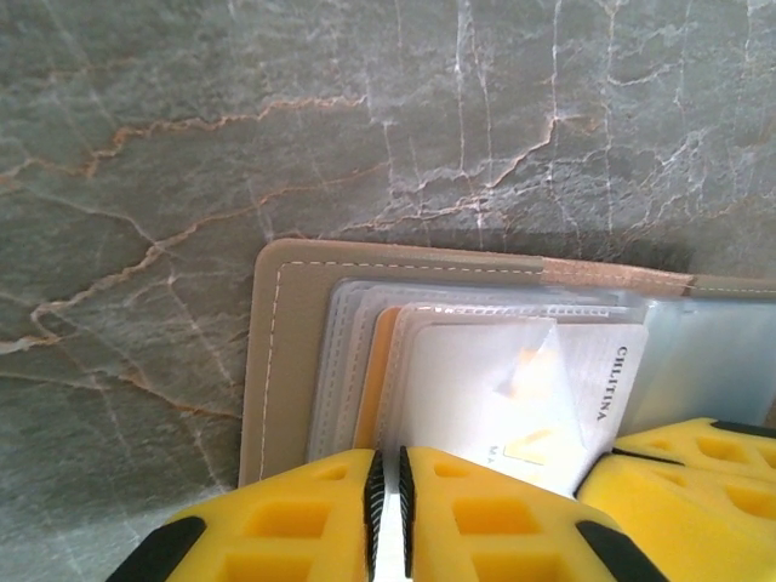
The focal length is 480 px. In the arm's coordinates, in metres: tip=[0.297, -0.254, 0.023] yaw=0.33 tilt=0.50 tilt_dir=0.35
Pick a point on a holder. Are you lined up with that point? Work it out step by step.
Holder: pixel (273, 365)
Where the gripper would land: (386, 466)
Error right in the image ≈ -0.018 m
Error up in the image ≈ 0.023 m
Image right, in the arm's axes = (cos(yaw), sin(yaw)) = (cos(0.33), sin(0.33)) = (0.946, 0.324)
Image up, in the arm's axes = (-sin(yaw), cos(yaw)) = (-0.324, 0.946)
Move = error right · image right + error up · image up = -0.018 · (0.946, 0.324) + 0.023 · (-0.324, 0.946) = (-0.024, 0.016) m
Goal = tip + move = (0.297, -0.254) + (-0.024, 0.016) = (0.273, -0.238) m
Distance to move = √((-0.024)² + 0.016²) = 0.029 m
Lined up (within 0.02 m)? 0.029 ≥ 0.02, so no
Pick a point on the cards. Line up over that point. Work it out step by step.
Cards: pixel (485, 388)
Where the gripper would land: (386, 466)
Error right in the image ≈ 0.020 m
Error up in the image ≈ 0.013 m
Image right, in the arm's axes = (cos(yaw), sin(yaw)) = (cos(0.33), sin(0.33)) = (0.946, 0.324)
Image up, in the arm's axes = (-sin(yaw), cos(yaw)) = (-0.324, 0.946)
Move = error right · image right + error up · image up = 0.020 · (0.946, 0.324) + 0.013 · (-0.324, 0.946) = (0.015, 0.019) m
Goal = tip + move = (0.297, -0.254) + (0.015, 0.019) = (0.312, -0.235) m
Distance to move = √(0.015² + 0.019²) = 0.024 m
Lined up before moving (within 0.02 m)? 0.024 ≥ 0.02, so no
